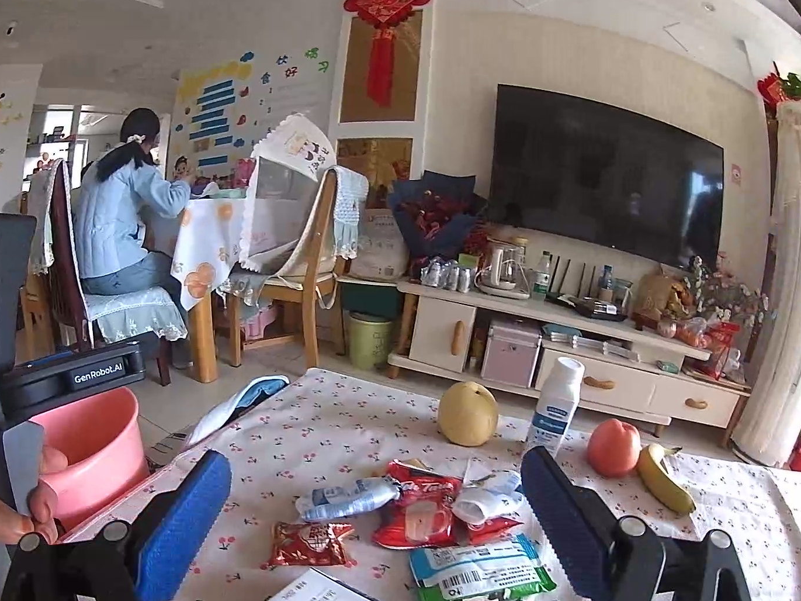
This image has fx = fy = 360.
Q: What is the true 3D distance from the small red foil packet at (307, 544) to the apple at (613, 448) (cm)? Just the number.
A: 37.4
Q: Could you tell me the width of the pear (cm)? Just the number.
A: 7.6
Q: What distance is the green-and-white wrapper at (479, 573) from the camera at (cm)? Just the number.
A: 24.2
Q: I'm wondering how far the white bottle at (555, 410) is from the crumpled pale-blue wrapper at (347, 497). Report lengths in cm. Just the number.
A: 26.0
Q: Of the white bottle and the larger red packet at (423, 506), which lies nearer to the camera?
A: larger red packet
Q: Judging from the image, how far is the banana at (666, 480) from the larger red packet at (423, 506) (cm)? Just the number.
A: 32.6
